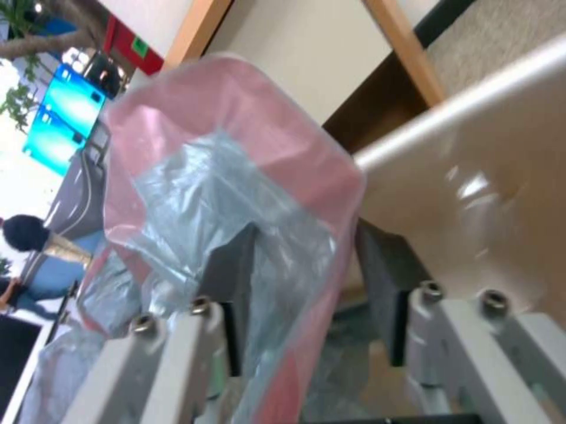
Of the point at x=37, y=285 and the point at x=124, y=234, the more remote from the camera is the point at x=37, y=285.
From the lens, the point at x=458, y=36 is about 619 mm away.
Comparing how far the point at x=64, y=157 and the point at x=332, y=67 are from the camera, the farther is the point at x=64, y=157.
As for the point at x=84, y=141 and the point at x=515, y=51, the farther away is the point at x=84, y=141.
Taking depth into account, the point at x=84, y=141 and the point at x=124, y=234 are 5851 mm apart.
